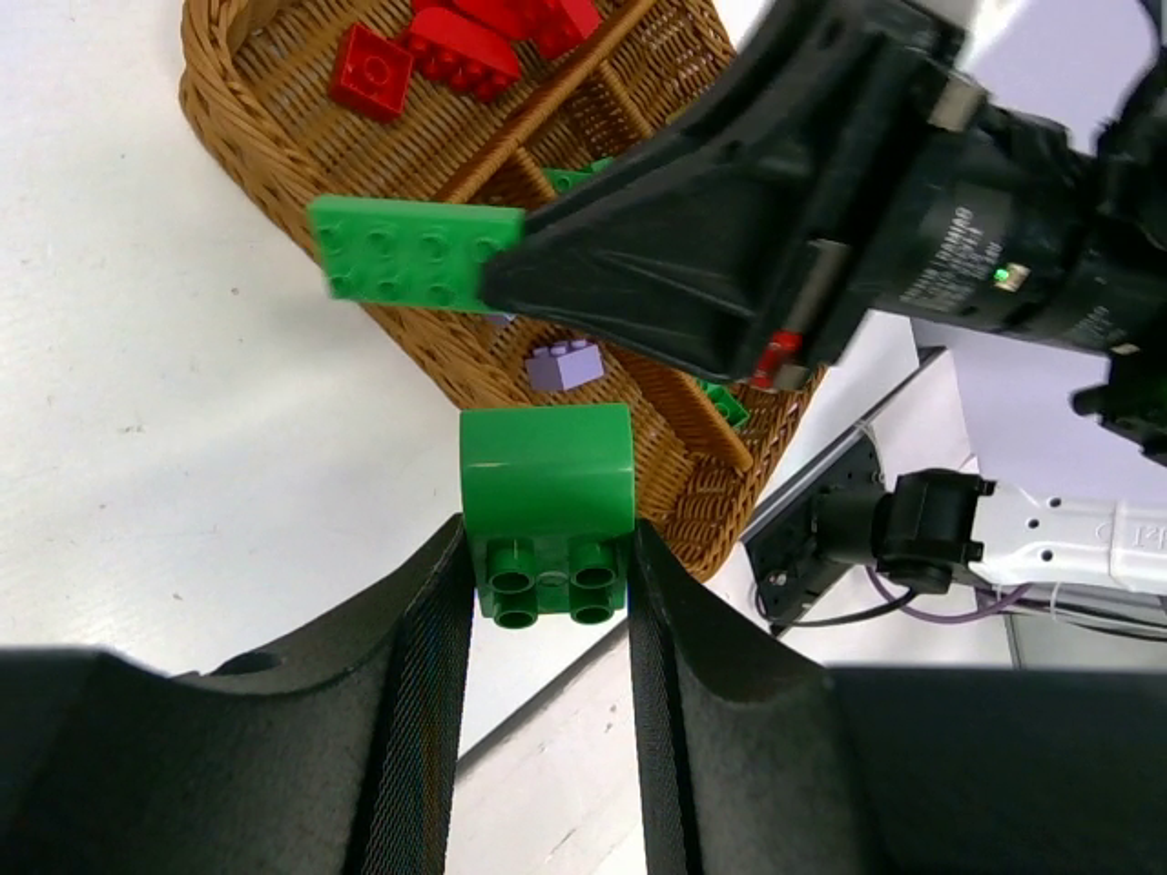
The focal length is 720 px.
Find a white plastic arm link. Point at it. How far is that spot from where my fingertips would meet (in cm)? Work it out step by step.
Where the fingertips would meet: at (552, 526), depth ≈ 14.9 cm
White plastic arm link: at (1076, 529), depth ≈ 44.7 cm
Forward = object depth - fingertip depth = 44.7 - 14.9 = 29.8 cm
Right of the fingertips ≈ 32.0 cm
Down from the fingertips ≈ 3.8 cm
Total distance = √(forward² + right² + down²) = √(29.8² + 32.0² + 3.8²) = 43.9 cm
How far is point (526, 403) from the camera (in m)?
0.361
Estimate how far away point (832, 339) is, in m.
0.195
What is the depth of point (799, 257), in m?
0.182
